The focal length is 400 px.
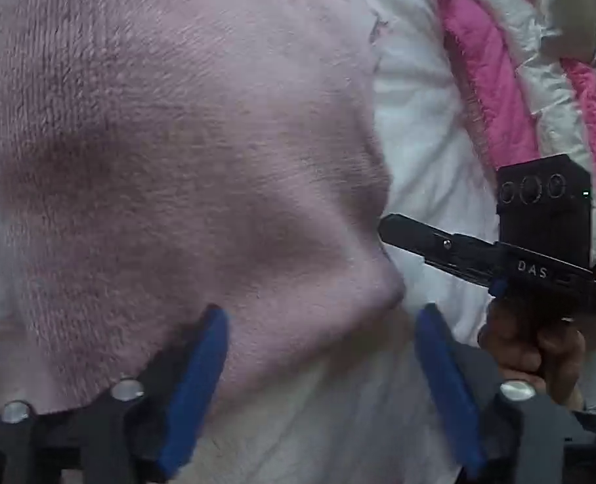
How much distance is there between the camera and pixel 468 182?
0.553 metres

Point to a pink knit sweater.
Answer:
[176,100]

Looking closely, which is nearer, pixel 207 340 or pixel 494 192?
pixel 207 340

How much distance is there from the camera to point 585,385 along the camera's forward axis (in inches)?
41.50

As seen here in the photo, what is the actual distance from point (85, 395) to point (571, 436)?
0.121 metres

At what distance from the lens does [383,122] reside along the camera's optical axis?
337 millimetres

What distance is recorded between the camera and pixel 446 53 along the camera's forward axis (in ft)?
1.976

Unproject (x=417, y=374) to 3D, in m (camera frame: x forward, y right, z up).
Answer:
(0.292, 0.091, -0.104)

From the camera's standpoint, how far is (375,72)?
0.341 metres

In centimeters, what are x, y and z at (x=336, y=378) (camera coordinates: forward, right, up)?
(20.2, 1.9, -7.2)

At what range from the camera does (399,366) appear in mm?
264

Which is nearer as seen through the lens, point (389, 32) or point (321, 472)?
point (321, 472)

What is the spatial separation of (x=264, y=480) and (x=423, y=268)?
0.245 meters

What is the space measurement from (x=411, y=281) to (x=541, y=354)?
0.120 metres

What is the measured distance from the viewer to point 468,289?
0.421 m

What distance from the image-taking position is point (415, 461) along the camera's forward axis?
28.5 centimetres

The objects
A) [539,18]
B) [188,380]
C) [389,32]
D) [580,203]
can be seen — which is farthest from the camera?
[539,18]

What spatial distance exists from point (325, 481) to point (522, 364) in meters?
0.159
